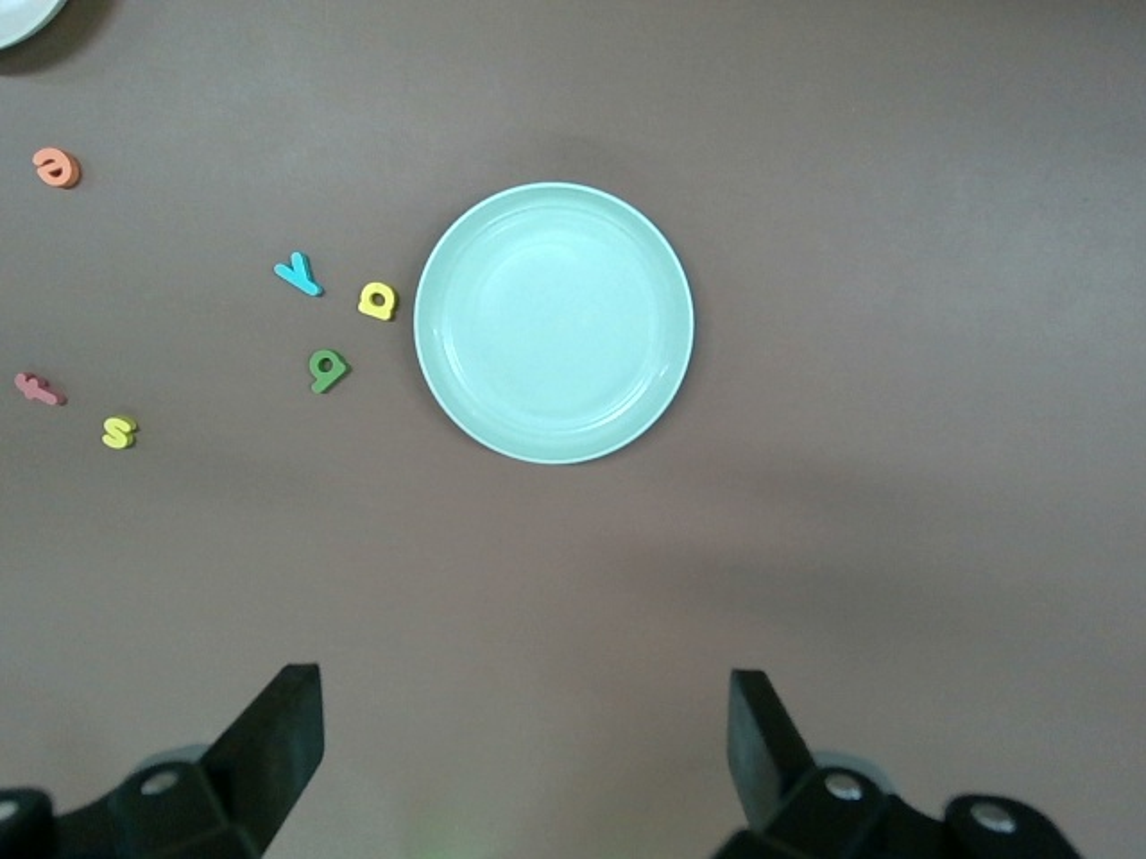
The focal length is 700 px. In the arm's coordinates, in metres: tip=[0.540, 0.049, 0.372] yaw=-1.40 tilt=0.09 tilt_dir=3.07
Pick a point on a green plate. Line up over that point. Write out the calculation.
Green plate: at (552, 323)
Where the gripper would land: (568, 412)
Gap right in the picture ≈ -0.011 m
Gap up in the picture ≈ 0.068 m
Picture right, in the arm's axes = (cos(yaw), sin(yaw)) = (cos(-1.40), sin(-1.40)) = (0.170, -0.985)
Picture up, in the arm's axes = (-sin(yaw), cos(yaw)) = (0.985, 0.170)
Move = gap right × picture right + gap up × picture up = -0.011 × (0.170, -0.985) + 0.068 × (0.985, 0.170) = (0.065, 0.022) m
Goal = tip + move = (0.540, 0.049) + (0.065, 0.022) = (0.605, 0.071) m
Length of the move = √(0.065² + 0.022²) = 0.069 m
Lined up already (within 0.02 m)? 0.069 ≥ 0.02, so no
